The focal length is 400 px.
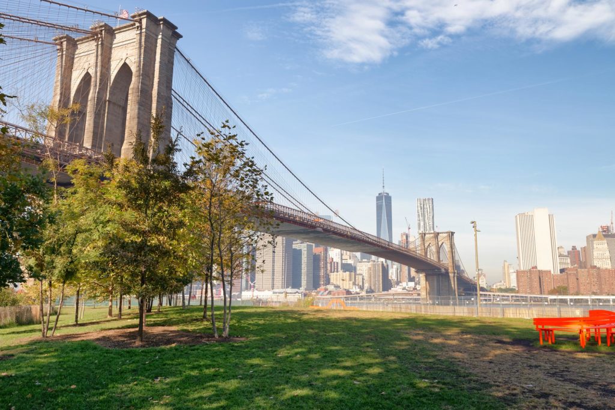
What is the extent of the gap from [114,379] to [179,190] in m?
7.77

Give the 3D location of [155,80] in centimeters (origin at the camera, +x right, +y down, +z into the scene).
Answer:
(-1605, -1308, 4266)

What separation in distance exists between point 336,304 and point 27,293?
2893cm

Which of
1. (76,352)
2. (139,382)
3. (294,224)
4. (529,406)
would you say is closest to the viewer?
(529,406)

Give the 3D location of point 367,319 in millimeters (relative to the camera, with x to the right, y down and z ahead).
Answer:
(3801, 7278, 25734)

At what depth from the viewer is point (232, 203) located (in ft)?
58.5

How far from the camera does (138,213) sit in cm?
1641

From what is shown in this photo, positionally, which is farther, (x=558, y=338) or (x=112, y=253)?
(x=558, y=338)

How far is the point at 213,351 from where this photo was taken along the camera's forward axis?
13.5m

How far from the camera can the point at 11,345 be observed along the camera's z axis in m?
14.6

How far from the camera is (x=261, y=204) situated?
1961 cm

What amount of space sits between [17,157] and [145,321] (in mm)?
13270

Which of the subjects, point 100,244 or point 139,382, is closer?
point 139,382

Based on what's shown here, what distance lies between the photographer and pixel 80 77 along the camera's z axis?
47438 millimetres

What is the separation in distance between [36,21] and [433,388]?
5021cm

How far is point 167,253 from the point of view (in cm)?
1602

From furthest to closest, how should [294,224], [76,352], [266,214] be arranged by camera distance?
[294,224] > [266,214] > [76,352]

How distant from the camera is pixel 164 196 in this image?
16.3 meters

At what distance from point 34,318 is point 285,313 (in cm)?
1589

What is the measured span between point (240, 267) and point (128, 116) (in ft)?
86.4

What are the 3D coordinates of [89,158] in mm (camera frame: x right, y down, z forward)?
(-20130, -4304, 37406)

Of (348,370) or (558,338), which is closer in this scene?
(348,370)

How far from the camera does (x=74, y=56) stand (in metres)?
48.8
